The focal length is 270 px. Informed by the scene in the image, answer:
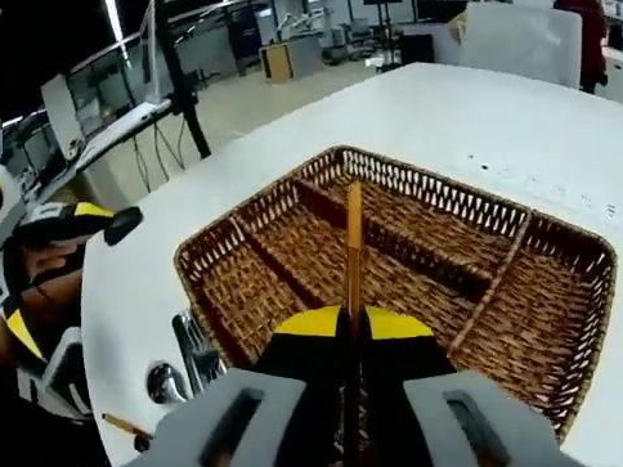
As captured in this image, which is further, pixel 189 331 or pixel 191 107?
pixel 191 107

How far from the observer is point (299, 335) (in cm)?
9.0

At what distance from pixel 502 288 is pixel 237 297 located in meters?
0.249

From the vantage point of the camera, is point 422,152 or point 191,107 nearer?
point 422,152

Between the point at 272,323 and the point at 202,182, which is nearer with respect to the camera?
the point at 272,323

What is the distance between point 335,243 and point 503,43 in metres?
0.903

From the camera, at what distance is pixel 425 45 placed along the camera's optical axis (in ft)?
9.186

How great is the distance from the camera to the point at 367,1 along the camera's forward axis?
242.3 cm

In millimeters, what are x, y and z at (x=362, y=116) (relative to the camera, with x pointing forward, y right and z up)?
(531, 105, 247)

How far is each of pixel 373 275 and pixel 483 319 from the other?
10.7cm

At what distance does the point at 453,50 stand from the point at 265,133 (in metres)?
3.524

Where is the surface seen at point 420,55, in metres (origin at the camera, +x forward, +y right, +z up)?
(2.939, 1.452, 2.423)

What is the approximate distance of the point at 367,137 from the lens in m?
0.457

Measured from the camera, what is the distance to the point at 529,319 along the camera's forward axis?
15.9 cm

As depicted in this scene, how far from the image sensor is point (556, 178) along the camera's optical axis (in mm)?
251

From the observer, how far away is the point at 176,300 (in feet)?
0.960

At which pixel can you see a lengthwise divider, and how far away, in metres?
[403,241], 0.220 metres

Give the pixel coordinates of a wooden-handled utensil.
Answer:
(354,241)

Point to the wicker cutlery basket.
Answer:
(573, 328)

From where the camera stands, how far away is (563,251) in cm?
16.8
